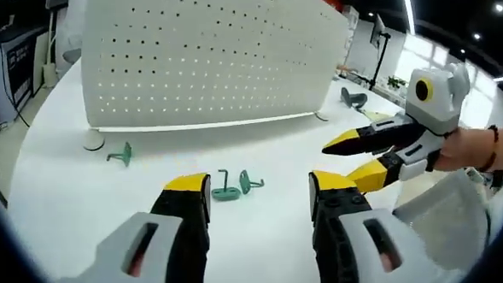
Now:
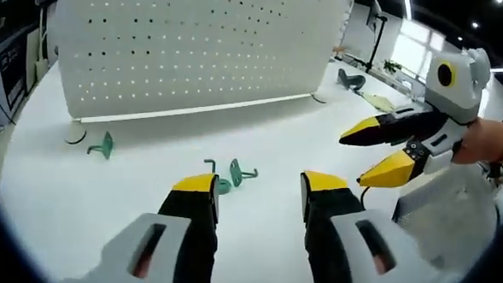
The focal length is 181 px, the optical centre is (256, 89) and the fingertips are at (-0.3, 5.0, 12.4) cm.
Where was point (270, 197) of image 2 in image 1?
[275, 204]
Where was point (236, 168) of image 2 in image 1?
[245, 178]
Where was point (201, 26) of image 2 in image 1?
[213, 49]
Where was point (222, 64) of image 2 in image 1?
[232, 84]
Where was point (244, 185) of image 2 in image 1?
[252, 194]
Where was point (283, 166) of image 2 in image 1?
[286, 176]
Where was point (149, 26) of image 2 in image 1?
[165, 47]
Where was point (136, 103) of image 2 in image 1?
[153, 116]
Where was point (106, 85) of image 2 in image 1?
[126, 99]
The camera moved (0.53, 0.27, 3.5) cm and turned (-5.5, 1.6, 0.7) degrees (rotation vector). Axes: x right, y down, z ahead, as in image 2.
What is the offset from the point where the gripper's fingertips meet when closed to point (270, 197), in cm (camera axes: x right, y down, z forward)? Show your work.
Same point in image 1: (275, 204)
Lens distortion: too large to triangulate
Depth ≈ 22.1 cm
Right of the camera ≈ 2.0 cm
Down from the camera ≈ 15.1 cm
From the fingertips = (right, down, depth) - fingertips = (2.0, 15.1, 22.1) - (-0.3, 5.0, 12.4) = (2.3, 10.1, 9.7) cm
Between the fingers? no
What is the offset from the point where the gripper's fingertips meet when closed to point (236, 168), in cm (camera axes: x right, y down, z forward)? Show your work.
Same point in image 1: (245, 178)
Lens distortion: too large to triangulate
Depth ≈ 23.8 cm
Right of the camera ≈ -2.9 cm
Down from the camera ≈ 11.2 cm
From the fingertips = (right, down, depth) - fingertips = (-2.9, 11.2, 23.8) - (-0.3, 5.0, 12.4) = (-2.6, 6.2, 11.4) cm
Between the fingers? no
